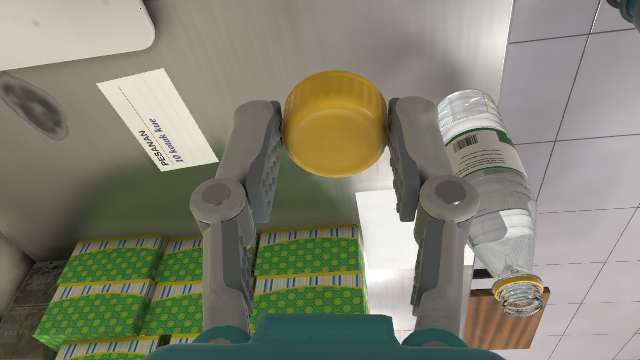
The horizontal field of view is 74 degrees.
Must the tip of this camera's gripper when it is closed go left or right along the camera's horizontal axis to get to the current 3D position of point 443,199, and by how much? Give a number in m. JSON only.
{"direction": "right", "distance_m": 0.023}

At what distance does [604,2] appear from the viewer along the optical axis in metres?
1.123

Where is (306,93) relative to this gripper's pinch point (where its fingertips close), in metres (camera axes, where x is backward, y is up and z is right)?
(0.005, 0.013, -0.008)

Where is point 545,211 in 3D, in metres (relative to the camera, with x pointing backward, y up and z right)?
(-1.739, -0.130, 0.929)

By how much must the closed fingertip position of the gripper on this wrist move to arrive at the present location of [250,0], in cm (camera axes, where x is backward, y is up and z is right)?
(-23.5, 14.0, -6.3)

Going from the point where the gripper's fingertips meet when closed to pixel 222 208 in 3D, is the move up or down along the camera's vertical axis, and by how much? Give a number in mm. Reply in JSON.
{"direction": "down", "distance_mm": 17}

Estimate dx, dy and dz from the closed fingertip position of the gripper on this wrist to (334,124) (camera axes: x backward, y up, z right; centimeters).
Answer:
(0.4, 0.5, 0.0)

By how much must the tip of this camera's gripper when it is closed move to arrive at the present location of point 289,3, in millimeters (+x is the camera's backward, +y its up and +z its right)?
(-236, 138, -30)

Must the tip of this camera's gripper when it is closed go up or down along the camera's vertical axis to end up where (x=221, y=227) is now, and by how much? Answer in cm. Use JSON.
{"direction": "down", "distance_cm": 2.1}

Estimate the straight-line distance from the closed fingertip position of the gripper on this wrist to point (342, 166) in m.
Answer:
0.011

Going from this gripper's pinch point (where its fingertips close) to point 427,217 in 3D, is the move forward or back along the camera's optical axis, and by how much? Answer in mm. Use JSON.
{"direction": "back", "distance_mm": 26}

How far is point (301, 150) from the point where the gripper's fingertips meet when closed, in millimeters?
10

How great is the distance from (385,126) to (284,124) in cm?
2.8

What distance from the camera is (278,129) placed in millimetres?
122

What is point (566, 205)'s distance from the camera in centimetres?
170.7

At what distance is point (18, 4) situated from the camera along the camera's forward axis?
0.348m

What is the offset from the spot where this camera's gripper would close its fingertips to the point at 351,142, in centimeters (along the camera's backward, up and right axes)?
(-0.1, 0.0, 0.5)

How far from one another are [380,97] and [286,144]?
30mm

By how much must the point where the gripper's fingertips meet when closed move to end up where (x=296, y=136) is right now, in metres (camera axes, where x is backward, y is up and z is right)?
(0.000, 0.002, -0.011)

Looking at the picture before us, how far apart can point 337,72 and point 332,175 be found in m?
0.031
